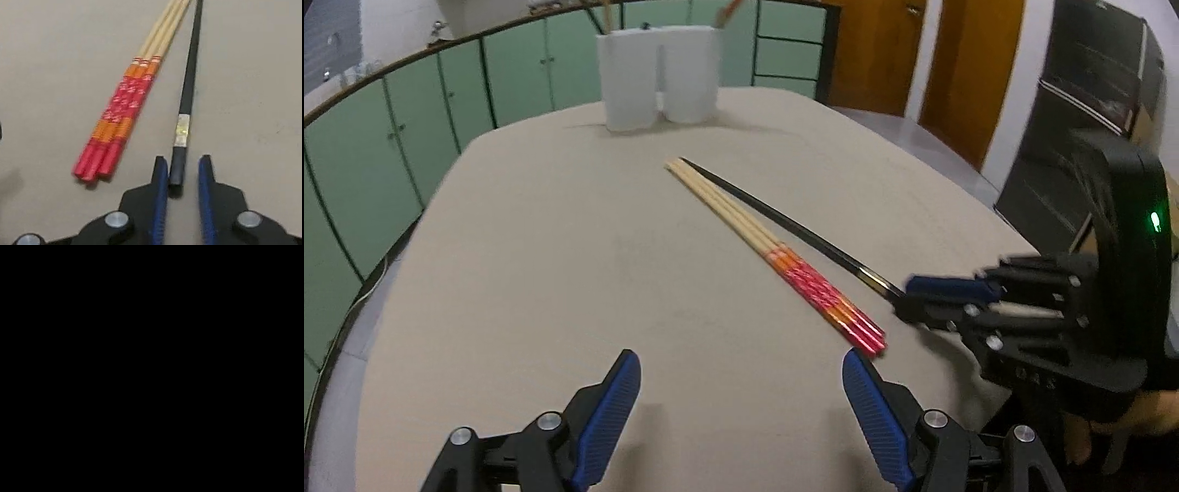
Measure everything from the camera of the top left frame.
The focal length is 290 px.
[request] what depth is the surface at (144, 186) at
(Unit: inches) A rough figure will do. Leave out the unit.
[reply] 4
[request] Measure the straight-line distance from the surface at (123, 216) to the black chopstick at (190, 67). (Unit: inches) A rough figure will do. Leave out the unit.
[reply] 5
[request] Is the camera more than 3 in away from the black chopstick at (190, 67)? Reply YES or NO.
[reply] YES
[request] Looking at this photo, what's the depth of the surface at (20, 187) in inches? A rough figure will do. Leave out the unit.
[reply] 5
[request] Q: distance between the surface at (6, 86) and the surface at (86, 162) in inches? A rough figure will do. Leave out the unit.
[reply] 4
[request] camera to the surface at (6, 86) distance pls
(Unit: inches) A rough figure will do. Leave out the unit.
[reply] 8
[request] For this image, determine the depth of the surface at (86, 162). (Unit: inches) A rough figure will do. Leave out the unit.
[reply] 6
